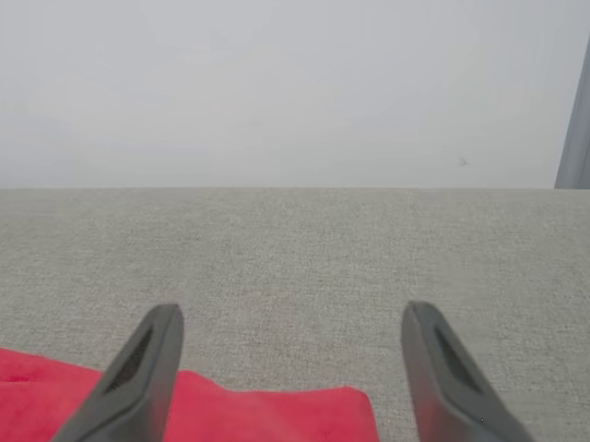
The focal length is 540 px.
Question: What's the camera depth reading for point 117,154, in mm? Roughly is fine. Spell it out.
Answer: Six hundred twenty-four millimetres.

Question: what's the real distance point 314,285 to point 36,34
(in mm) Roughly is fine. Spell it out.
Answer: Four hundred forty-one millimetres.

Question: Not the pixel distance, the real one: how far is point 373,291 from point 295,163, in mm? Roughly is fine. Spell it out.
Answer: Three hundred thirty-nine millimetres.

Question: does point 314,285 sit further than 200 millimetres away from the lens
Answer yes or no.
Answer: Yes.

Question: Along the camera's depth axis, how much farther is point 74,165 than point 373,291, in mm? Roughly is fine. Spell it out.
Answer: Three hundred thirty-four millimetres.

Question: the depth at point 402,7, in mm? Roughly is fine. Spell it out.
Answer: Five hundred twenty-seven millimetres.

